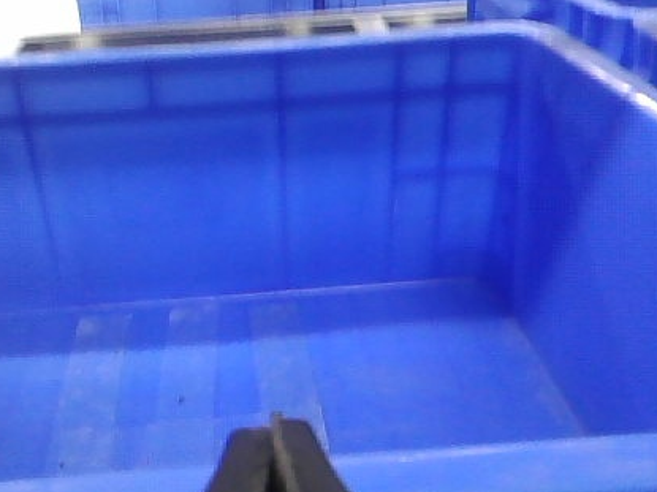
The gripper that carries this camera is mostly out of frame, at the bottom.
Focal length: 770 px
Distance between end-effector fingertips and the blue bin at (448, 247)? Reply in plain English.
The distance from the fingertips to the blue bin at (448, 247) is 35.9 cm.
